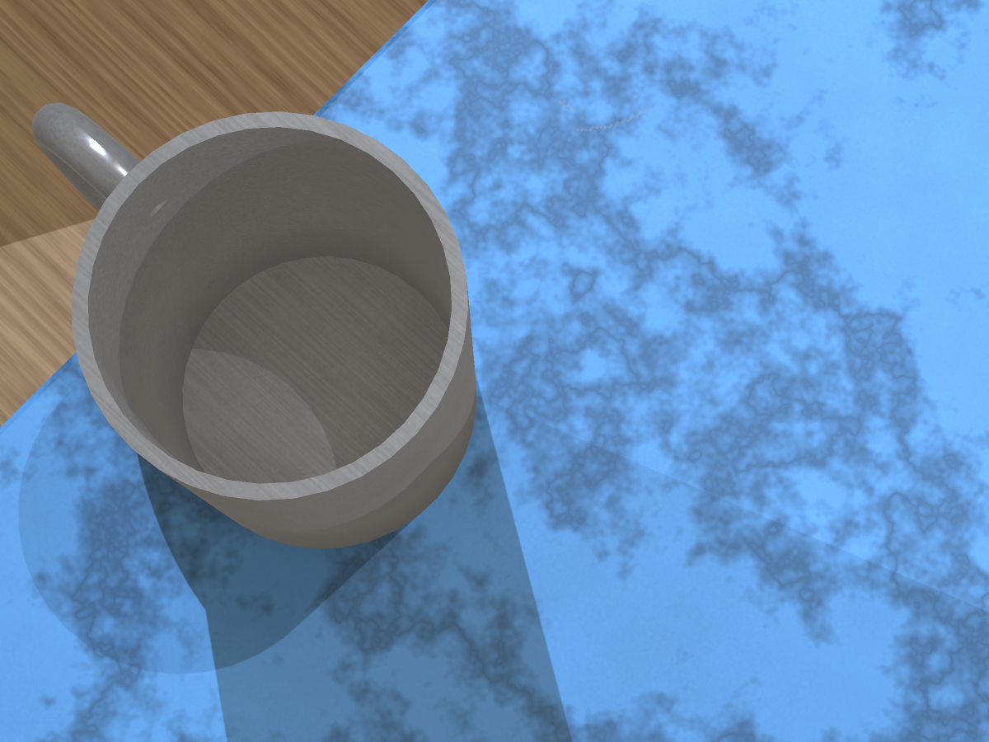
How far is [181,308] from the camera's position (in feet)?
1.416

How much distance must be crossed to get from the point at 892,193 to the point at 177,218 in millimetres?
180

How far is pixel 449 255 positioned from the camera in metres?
0.353

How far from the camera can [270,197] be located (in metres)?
0.404

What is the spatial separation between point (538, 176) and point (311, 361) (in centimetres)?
7.1

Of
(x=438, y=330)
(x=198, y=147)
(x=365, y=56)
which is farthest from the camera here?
(x=365, y=56)

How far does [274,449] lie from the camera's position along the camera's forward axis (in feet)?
1.485

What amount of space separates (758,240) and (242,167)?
142 millimetres

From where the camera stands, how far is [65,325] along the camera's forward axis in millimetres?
1421

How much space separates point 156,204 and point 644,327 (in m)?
0.137

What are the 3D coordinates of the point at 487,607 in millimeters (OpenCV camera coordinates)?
(-2, 55, 450)

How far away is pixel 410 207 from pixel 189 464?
0.090 m

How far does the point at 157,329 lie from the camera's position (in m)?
0.416

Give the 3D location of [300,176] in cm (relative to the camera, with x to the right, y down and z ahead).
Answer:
(-3.9, -4.0, 39.0)

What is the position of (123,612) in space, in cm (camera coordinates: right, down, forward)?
(-8.7, 5.7, 45.0)

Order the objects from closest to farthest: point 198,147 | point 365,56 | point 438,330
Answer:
point 198,147 < point 438,330 < point 365,56

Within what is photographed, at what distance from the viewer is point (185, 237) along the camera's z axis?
40.1 cm

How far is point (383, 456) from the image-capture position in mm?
347

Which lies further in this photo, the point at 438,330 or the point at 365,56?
the point at 365,56

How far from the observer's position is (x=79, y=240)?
56.36 inches

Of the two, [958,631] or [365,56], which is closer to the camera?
[958,631]

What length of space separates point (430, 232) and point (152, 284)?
67 millimetres

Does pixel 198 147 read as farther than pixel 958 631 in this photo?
No
